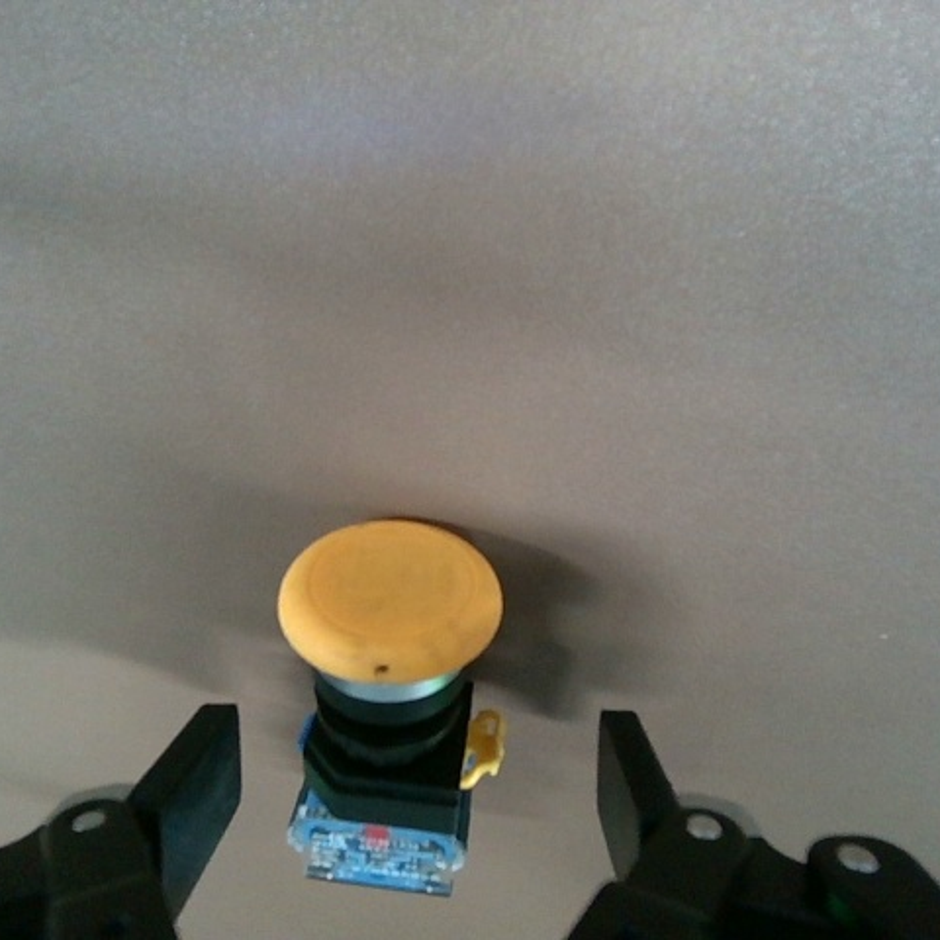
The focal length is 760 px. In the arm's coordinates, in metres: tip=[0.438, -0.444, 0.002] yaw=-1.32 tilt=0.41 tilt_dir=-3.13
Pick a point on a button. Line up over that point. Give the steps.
Button: pixel (388, 674)
Where the gripper would land: (418, 765)
Offset right in the picture: about 0.001 m
Offset up in the picture: about 0.048 m
Picture right, in the arm's axes = (cos(yaw), sin(yaw)) = (cos(-1.32), sin(-1.32)) = (0.248, -0.969)
Picture up, in the arm's axes = (-sin(yaw), cos(yaw)) = (0.969, 0.248)
Move = offset right * picture right + offset up * picture up = 0.001 * (0.248, -0.969) + 0.048 * (0.969, 0.248) = (0.047, 0.011) m
Target = tip + move = (0.438, -0.444) + (0.047, 0.011) = (0.485, -0.433) m
Distance to move = sqrt(0.047^2 + 0.011^2) = 0.048 m
Lined up before moving (within 0.02 m)? 0.048 >= 0.02, so no
